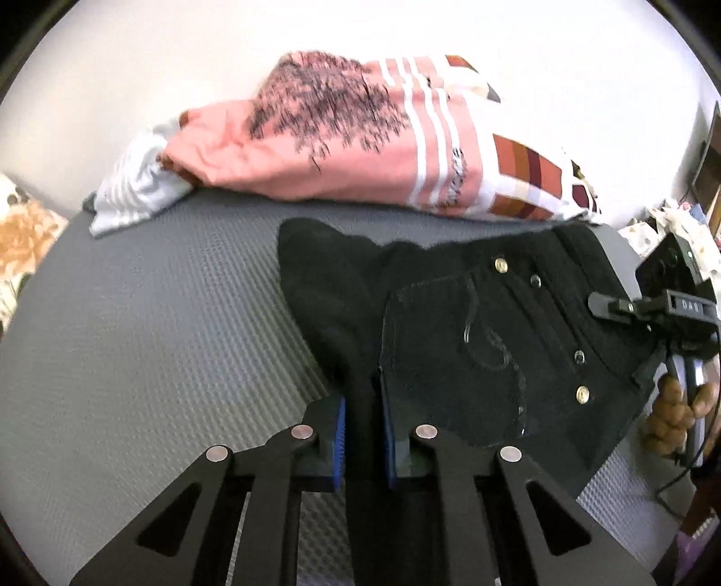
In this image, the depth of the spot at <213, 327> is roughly 17.5 centimeters.
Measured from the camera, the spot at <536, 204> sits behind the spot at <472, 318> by 14.1 centimeters.
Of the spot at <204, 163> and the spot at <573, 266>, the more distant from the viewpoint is the spot at <204, 163>.
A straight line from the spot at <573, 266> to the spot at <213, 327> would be 27.7 centimeters long.
